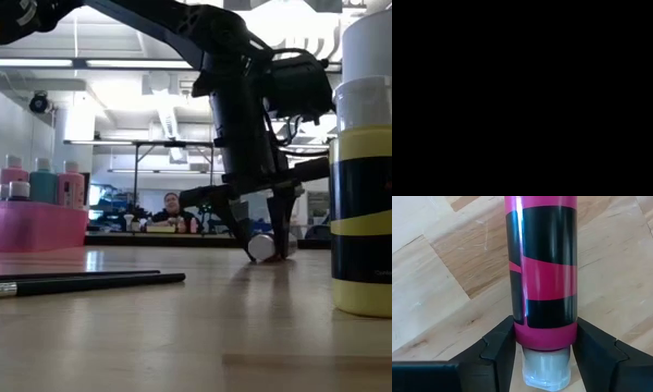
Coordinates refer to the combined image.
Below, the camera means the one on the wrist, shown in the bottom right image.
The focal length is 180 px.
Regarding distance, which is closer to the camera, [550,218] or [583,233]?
[550,218]

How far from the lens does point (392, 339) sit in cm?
9.5

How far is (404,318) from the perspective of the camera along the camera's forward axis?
94mm

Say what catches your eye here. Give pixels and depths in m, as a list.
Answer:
- cap (546, 369): 0.084 m
- pink-and-black squeeze bottle (542, 272): 0.074 m

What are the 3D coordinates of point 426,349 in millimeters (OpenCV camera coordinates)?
(-53, 31, 99)

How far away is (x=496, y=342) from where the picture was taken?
0.071m

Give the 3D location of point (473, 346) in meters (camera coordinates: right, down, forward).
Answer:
(-0.019, 0.020, 0.067)

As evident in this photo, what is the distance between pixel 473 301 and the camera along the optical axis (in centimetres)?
9.6

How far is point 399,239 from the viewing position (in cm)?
8.5

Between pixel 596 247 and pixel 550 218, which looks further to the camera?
pixel 596 247

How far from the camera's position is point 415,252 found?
0.287 feet

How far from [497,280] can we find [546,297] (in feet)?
0.103

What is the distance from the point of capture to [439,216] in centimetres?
8.5

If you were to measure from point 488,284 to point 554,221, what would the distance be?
4.6cm

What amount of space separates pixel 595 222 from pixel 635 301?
0.055 meters

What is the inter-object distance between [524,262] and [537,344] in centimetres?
3.7

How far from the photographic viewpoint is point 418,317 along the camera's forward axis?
94 mm
